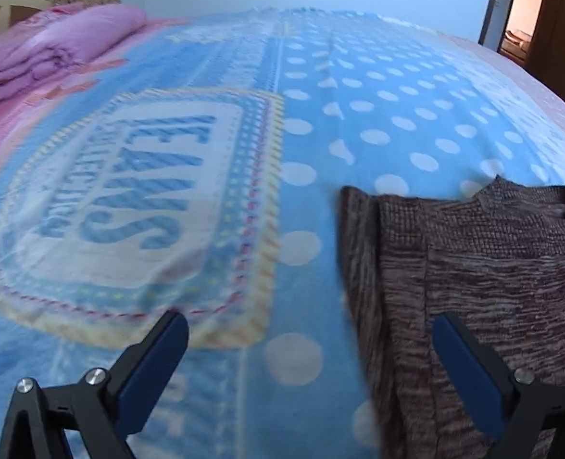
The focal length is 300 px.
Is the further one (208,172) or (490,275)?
(208,172)

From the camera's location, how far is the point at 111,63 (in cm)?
47.0

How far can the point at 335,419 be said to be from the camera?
0.386 ft

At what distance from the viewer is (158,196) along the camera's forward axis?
0.214 metres

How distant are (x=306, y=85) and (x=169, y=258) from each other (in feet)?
0.952

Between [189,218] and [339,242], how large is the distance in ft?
0.338

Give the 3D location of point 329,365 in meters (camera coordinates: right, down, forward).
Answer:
(0.023, 0.069, 0.136)

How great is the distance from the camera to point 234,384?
129 mm

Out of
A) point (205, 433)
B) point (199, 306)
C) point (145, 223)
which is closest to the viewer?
point (205, 433)

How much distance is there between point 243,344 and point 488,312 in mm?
151

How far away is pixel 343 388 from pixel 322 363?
0.055ft

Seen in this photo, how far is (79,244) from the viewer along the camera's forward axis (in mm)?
183

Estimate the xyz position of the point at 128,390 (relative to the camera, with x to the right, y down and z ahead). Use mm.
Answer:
(-44, 44, 64)

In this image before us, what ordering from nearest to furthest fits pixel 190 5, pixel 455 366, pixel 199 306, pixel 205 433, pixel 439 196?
pixel 455 366
pixel 205 433
pixel 199 306
pixel 439 196
pixel 190 5

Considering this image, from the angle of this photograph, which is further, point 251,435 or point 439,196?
point 439,196

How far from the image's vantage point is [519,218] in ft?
0.644

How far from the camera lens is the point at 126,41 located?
63.5 centimetres

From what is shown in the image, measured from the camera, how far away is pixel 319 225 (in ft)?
0.648

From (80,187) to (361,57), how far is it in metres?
0.489

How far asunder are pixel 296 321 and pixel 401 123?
0.858 feet

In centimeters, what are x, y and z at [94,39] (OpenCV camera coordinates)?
(-50.1, -48.3, 52.6)

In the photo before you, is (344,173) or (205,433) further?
(344,173)

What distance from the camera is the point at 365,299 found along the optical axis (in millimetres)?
160
